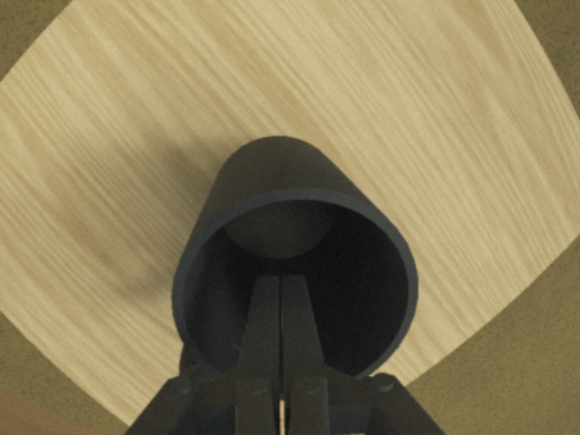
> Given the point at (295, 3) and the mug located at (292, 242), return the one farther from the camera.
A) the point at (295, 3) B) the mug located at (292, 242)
B
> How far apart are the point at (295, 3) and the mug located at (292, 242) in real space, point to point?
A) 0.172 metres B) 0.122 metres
B
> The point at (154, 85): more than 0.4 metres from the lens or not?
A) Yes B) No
B
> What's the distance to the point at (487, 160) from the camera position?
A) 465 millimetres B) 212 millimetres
B
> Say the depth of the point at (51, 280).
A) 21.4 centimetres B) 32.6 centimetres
A
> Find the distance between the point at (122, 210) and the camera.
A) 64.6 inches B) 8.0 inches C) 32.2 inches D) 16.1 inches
B
